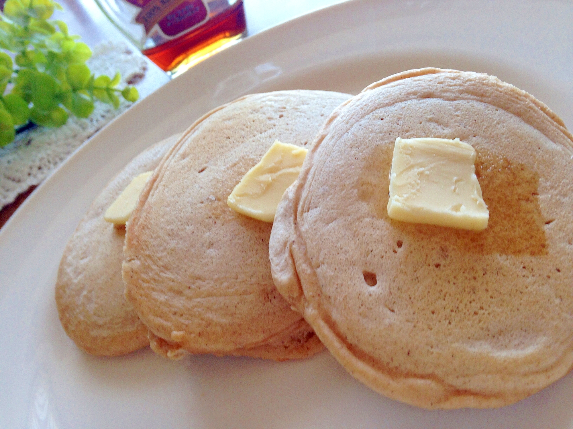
How broad is the pat of butter at (436, 184)?
3.1 centimeters
Estimate how far from the lens the pat of butter at (436, 184) is.
16.9 centimeters
